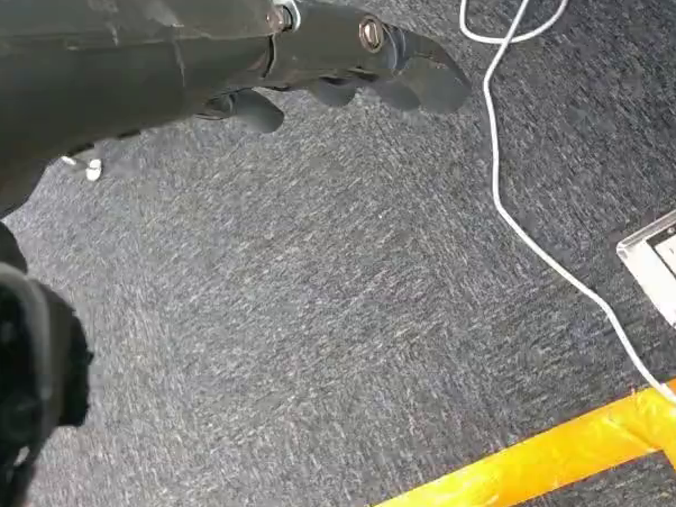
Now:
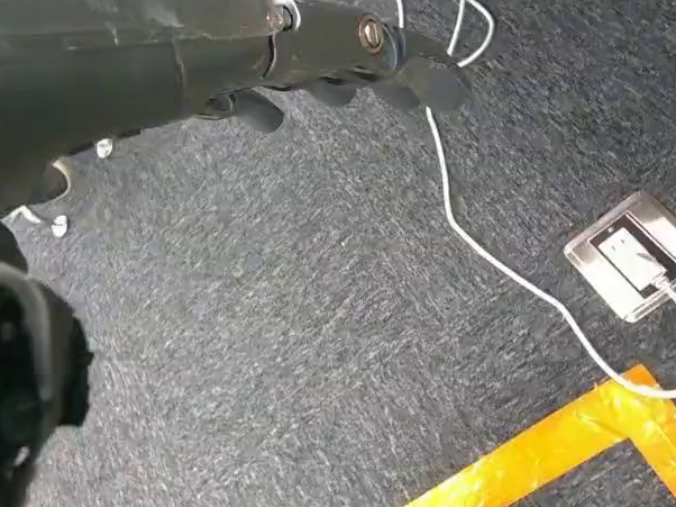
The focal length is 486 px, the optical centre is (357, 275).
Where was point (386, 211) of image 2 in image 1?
[429, 187]
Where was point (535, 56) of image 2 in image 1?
[610, 34]
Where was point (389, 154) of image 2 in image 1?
[438, 127]
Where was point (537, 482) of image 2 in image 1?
[557, 482]
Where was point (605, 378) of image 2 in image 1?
[645, 385]
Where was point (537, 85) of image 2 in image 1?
[608, 66]
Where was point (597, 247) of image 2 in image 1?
[654, 248]
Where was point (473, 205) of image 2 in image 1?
[522, 189]
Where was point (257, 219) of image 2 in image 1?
[293, 182]
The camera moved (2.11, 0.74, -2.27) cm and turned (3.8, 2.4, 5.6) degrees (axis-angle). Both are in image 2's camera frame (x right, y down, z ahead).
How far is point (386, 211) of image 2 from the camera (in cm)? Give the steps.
In image 1: (429, 187)
Lens distortion: small
Corrected for the turn = (429, 187) rotated by (-3.8, -2.4, -5.6) degrees = (401, 215)
Shift in x = 401 - 386 = 15 px
Pixels from centre = 401 - 357 = 44 px
Depth = (focal length * move right - pixels from centre * move ahead) / shift = (486 * 2.11 - 44 * (-2.27)) / 15 = (1025.46 - (-99.88)) / 15 = 1125.34 / 15 = 75.0 cm
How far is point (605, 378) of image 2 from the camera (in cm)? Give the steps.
In image 1: (645, 385)
Lens distortion: small
Corrected for the turn = (645, 385) rotated by (-3.8, -2.4, -5.6) degrees = (633, 389)
Shift in x = 633 - 605 = 28 px
Pixels from centre = 633 - 357 = 276 px
Depth = (focal length * move right - pixels from centre * move ahead) / shift = (486 * 2.11 - 276 * (-2.27)) / 28 = (1025.46 - (-626.52)) / 28 = 1651.98 / 28 = 59.0 cm
